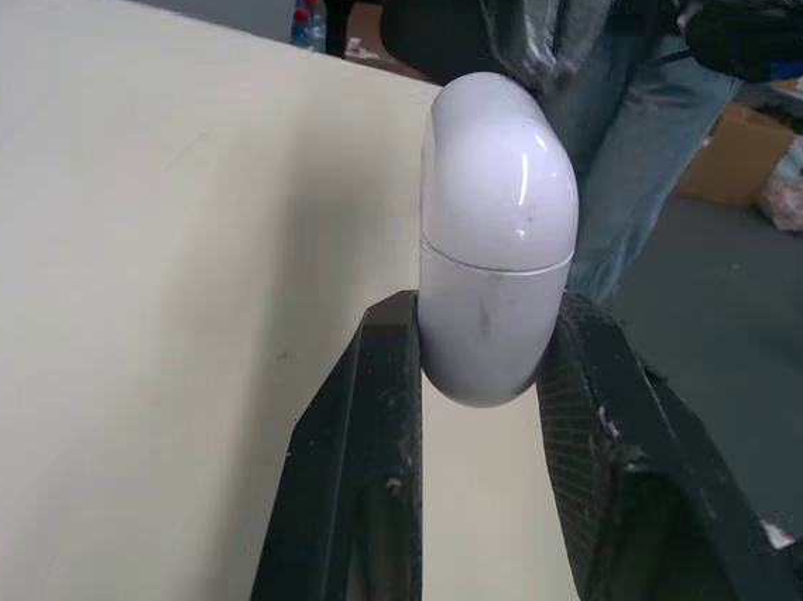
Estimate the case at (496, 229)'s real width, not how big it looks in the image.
0.8 inches

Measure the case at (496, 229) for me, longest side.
1.9 inches

